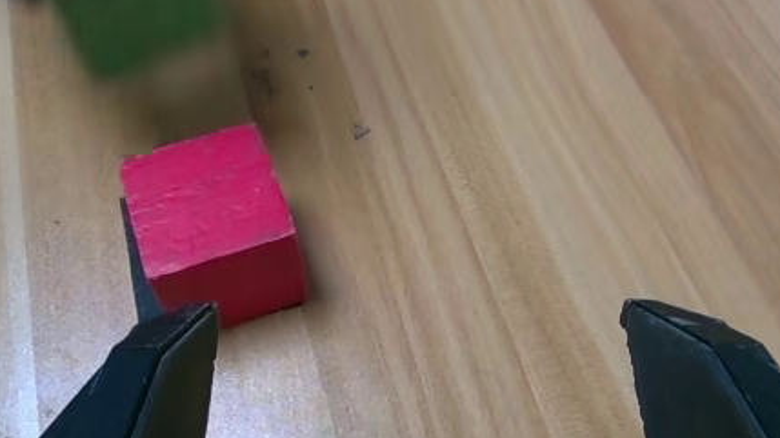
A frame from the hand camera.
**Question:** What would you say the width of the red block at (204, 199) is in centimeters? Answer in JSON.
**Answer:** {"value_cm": 3.9}

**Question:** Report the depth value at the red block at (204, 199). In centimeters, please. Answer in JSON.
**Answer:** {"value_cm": 18.5}

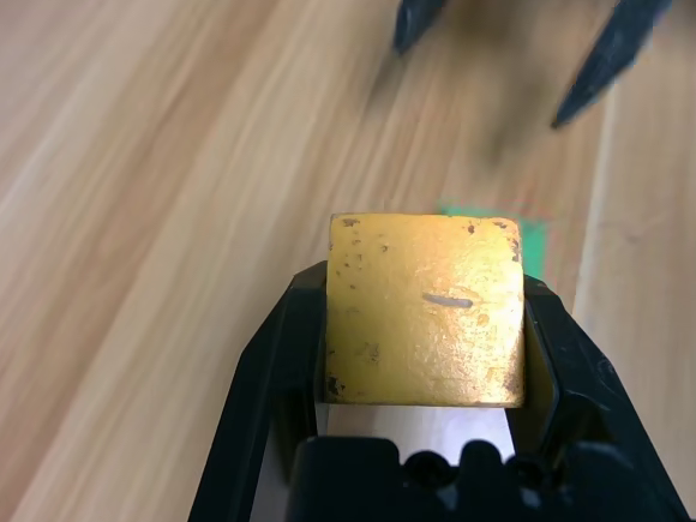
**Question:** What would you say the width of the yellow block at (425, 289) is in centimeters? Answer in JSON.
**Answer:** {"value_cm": 4.1}

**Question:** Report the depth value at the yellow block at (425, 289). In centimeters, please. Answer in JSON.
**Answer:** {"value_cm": 10.0}

